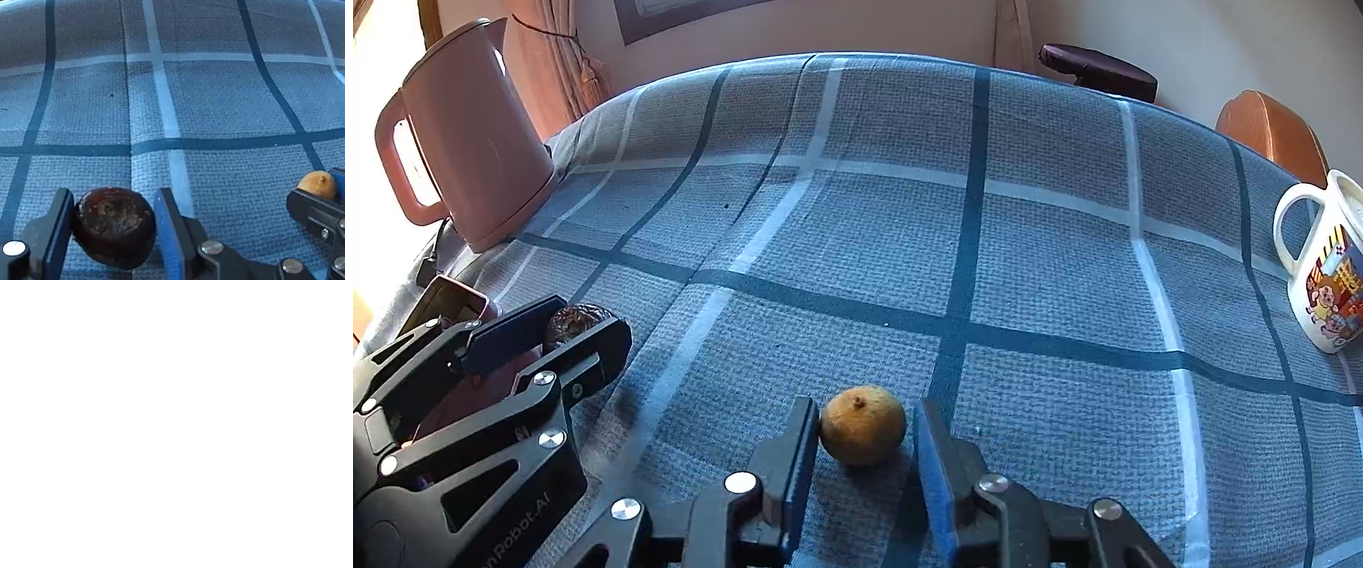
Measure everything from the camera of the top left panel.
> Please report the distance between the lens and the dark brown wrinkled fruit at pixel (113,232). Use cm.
approx. 10.4 cm
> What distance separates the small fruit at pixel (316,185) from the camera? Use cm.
approx. 14.3 cm
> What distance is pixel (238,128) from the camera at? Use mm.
approx. 200 mm
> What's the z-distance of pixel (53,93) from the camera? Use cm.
approx. 21.9 cm
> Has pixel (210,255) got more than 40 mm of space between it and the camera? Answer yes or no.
yes
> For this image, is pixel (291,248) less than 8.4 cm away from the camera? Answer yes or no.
no
